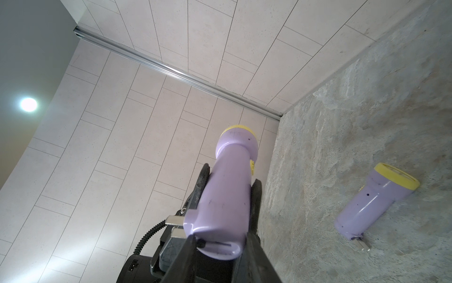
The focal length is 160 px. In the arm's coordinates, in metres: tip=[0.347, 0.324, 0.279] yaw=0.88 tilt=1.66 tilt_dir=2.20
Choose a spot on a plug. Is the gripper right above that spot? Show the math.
Plug: at (190, 221)
Spot straight below the gripper: (226, 243)
Offset right in the image ≈ -0.003 m
Offset up in the image ≈ 0.012 m
Image right, in the arm's axes = (cos(yaw), sin(yaw)) = (cos(0.88), sin(0.88)) = (0.637, 0.771)
Image up, in the arm's axes = (-sin(yaw), cos(yaw)) = (-0.771, 0.637)
Move = offset right * image right + offset up * image up = -0.003 * (0.637, 0.771) + 0.012 * (-0.771, 0.637) = (-0.011, 0.005) m
Target = tip + move = (0.347, 0.324) + (-0.011, 0.005) = (0.336, 0.329) m
Length of the move = sqrt((-0.011)^2 + 0.005^2) = 0.012 m
Lined up (within 0.02 m)? 0.012 < 0.02, so yes
